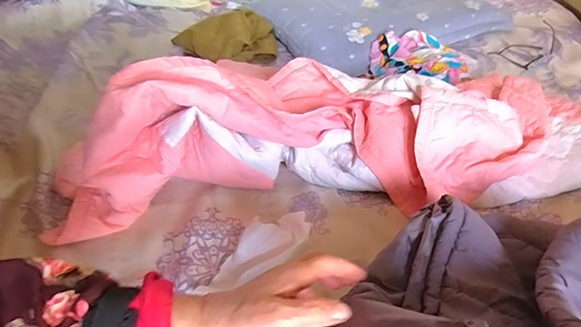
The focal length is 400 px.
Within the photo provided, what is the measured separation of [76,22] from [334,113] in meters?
0.841

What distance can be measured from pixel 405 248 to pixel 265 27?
799 mm

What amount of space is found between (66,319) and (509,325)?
415 mm

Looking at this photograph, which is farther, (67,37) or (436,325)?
(67,37)

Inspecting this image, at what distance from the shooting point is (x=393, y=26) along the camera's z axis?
1.056m

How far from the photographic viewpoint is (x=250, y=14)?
3.562 feet

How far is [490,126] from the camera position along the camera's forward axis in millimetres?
669

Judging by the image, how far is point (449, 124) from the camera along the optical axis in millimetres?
661

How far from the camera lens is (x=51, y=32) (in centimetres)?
114.0

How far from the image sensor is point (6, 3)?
1.186 metres

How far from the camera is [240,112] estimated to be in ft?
2.176

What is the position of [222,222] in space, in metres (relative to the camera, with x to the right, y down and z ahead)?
(-0.106, 0.095, 0.670)

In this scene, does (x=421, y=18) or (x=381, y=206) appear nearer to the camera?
(x=381, y=206)

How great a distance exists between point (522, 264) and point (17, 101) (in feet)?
3.277

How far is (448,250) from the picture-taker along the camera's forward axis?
469 mm

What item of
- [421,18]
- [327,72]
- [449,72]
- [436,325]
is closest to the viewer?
[436,325]

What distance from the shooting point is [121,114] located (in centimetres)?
64.0

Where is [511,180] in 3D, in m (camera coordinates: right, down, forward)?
(0.410, 0.032, 0.702)

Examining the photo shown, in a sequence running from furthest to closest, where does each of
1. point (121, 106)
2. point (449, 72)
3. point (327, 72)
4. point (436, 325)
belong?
point (449, 72) > point (327, 72) > point (121, 106) > point (436, 325)

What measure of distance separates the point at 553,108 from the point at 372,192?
1.512ft

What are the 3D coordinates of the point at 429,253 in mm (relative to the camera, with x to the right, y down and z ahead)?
(167, 108, 465)

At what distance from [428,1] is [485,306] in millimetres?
1069

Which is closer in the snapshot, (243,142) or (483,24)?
(243,142)
